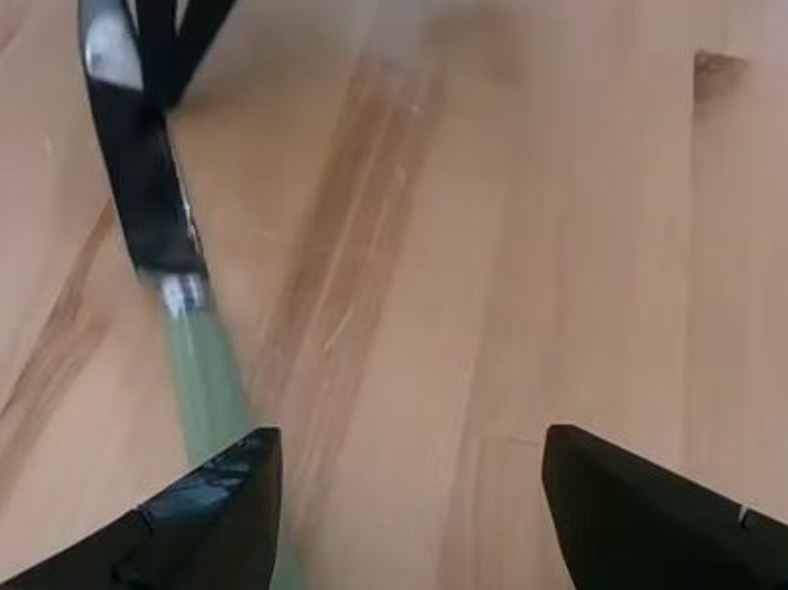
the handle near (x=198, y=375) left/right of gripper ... left
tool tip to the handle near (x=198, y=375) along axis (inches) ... 1.1
